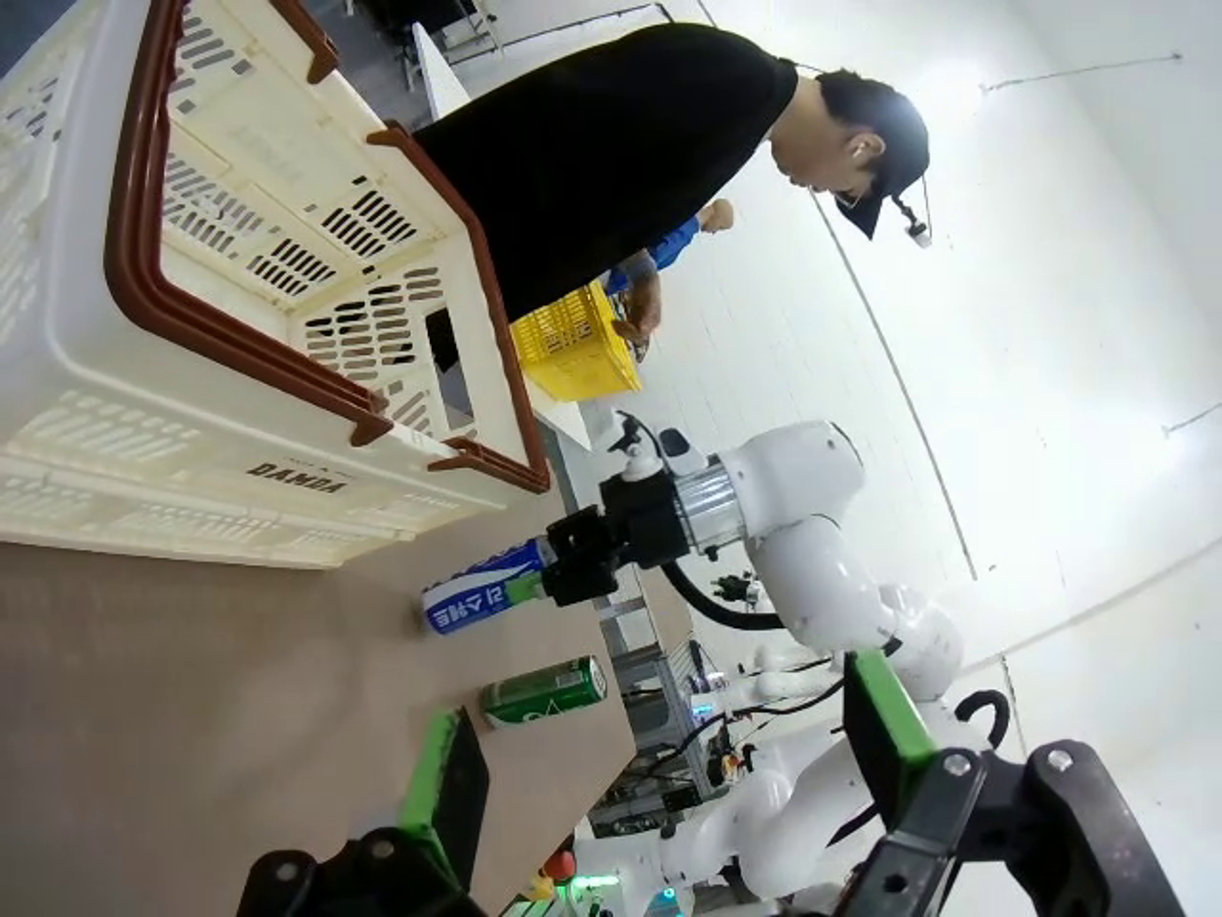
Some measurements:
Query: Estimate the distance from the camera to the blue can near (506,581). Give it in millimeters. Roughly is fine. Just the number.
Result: 611
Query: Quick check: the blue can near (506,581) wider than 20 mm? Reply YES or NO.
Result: YES
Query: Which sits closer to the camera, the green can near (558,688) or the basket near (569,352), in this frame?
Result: green can
